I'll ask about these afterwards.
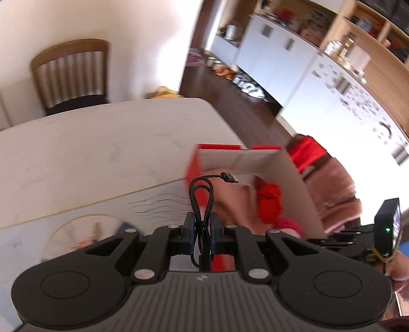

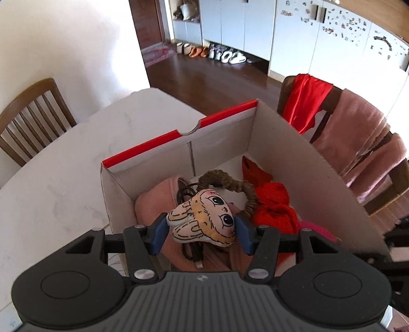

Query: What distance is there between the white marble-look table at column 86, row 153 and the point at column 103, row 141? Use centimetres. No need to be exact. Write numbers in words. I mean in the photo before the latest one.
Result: Five centimetres
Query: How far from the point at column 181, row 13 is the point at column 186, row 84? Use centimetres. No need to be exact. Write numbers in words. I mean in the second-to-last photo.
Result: One hundred seventeen centimetres
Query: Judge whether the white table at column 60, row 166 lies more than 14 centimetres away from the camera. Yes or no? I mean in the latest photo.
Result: Yes
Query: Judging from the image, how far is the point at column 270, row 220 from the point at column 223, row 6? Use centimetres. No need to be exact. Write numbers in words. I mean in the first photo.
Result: Three hundred two centimetres
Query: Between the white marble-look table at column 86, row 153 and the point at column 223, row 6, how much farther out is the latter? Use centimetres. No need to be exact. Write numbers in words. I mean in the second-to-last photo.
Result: One hundred seventy-three centimetres
